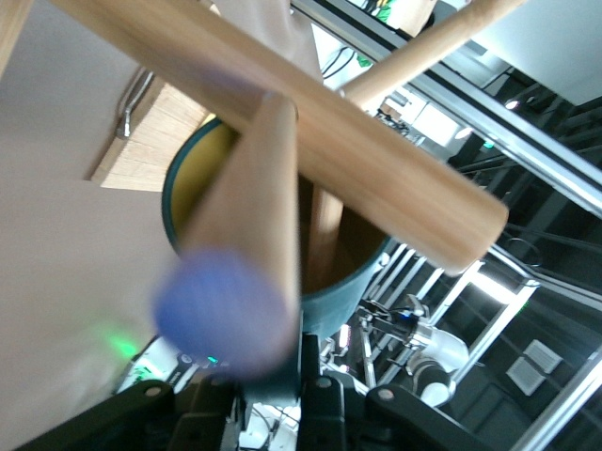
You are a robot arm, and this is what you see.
Operator: Judge whether the blurred peg at [240, 272] lies more than 0.1 metres away from the camera.
1) Yes
2) No
Robot: 2)
Operator: Could you work out the distance between the post at [376, 159] and the spot at [400, 184]? Measure in m. Round it.
Robot: 0.01 metres
Operator: How far is it from the spot at [437, 230] over to the blurred peg at [240, 272]?
1) 0.02 metres
2) 0.05 metres
3) 0.03 metres
4) 0.09 metres
Robot: 2)
Operator: Find the distance between the post at [376, 159] and the camera.
1) 0.16 metres
2) 0.03 metres
3) 0.09 metres
4) 0.05 metres
Robot: 3)
Operator: Check if the spot at [385, 86] is closer to camera than the spot at [154, 365].
1) No
2) Yes
Robot: 2)
